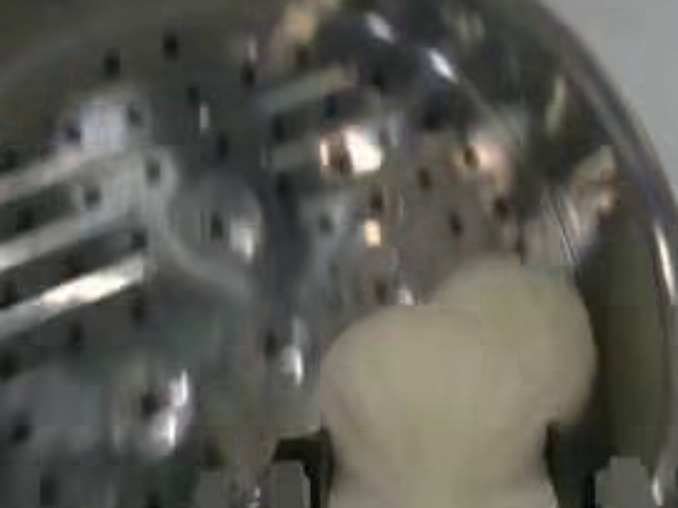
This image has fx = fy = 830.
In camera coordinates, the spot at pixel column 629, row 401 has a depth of 322 millimeters.
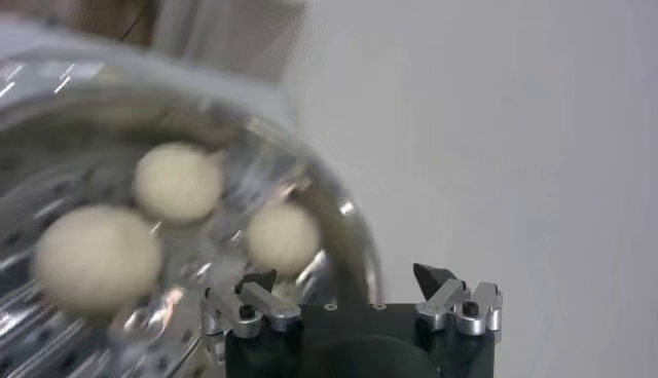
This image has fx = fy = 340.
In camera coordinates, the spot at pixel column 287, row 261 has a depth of 317 millimeters.
